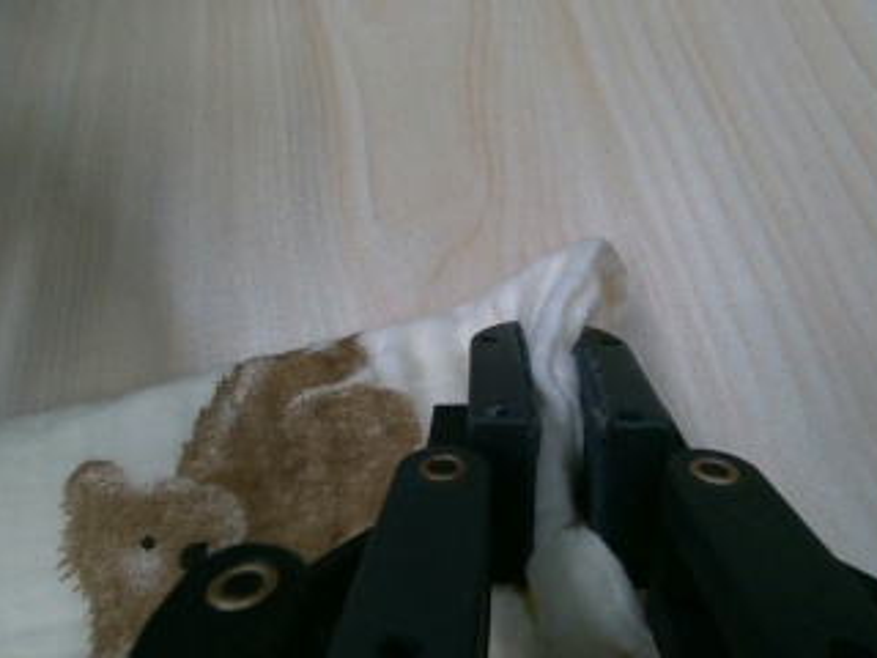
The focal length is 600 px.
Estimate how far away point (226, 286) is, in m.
0.13
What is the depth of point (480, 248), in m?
0.13
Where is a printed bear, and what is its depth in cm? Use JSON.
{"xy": [305, 431], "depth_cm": 9.2}
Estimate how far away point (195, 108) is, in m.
0.16
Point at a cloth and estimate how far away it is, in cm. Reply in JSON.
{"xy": [72, 500], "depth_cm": 9.1}
